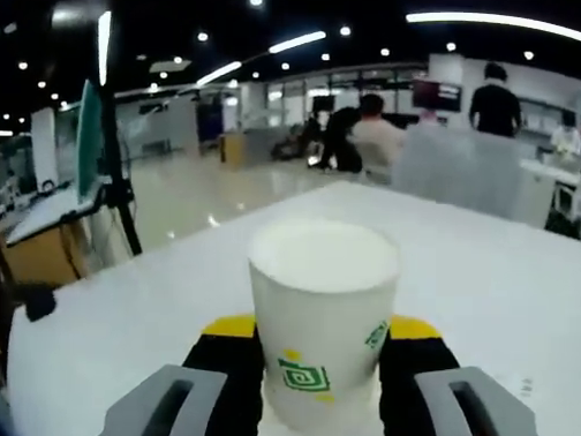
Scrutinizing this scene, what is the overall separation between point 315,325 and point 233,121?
5.814 meters

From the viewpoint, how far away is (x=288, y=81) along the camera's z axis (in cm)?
491.4

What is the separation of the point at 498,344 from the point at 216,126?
5971 millimetres

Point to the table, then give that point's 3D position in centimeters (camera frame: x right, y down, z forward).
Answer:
[491, 308], at (31.0, 15.0, 26.8)

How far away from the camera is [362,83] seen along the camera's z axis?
15.220 feet

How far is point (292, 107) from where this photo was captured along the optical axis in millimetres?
5134

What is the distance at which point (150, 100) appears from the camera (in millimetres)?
4779

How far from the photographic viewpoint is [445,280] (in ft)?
1.169

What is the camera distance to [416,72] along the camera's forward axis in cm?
396.2

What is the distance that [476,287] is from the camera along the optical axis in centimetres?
32.2

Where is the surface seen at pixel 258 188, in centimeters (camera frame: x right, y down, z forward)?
(-53.6, -49.0, 407.7)

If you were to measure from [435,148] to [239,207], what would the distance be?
290.0 cm

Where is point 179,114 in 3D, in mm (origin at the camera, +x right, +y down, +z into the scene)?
(-2767, -2441, 5129)

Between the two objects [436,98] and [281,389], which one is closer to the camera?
[281,389]

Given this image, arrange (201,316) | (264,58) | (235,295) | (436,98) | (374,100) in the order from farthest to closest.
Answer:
(264,58)
(436,98)
(374,100)
(235,295)
(201,316)

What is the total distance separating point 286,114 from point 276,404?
18.386 ft

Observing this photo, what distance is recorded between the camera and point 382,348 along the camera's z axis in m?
0.082

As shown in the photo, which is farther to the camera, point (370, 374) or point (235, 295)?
point (235, 295)
